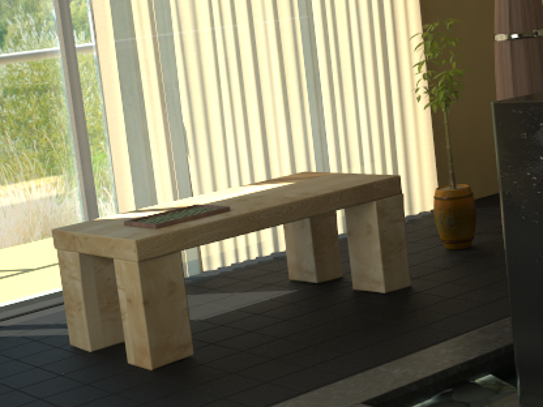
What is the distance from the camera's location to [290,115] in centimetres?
493

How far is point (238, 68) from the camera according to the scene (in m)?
4.77

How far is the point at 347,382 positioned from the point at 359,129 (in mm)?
2441

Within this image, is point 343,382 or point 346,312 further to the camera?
point 346,312

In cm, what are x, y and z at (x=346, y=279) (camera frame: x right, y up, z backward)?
(28, -29, -436)

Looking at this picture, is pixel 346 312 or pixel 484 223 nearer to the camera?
pixel 346 312

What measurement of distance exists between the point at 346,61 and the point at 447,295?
59.3 inches

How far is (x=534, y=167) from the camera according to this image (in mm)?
2530

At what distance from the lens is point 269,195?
157 inches

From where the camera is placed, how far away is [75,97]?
4505 mm

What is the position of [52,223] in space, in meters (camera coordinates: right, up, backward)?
(-0.85, -0.08, -4.48)

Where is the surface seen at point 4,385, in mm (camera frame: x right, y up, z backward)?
(-811, -553, -3485)

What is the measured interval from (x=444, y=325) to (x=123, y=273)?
1.00 meters

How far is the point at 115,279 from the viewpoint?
3791 millimetres

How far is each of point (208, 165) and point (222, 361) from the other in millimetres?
1377

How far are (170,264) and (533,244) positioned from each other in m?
1.27

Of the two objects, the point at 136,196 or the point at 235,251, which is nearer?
the point at 136,196

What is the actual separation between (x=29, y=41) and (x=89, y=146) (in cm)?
48

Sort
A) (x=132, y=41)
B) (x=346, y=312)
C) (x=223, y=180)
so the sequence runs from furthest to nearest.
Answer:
(x=223, y=180)
(x=132, y=41)
(x=346, y=312)

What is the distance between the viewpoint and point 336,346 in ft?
11.5

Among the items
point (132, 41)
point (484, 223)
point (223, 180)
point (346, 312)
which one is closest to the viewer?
point (346, 312)

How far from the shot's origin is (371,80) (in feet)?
17.2

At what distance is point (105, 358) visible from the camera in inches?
144
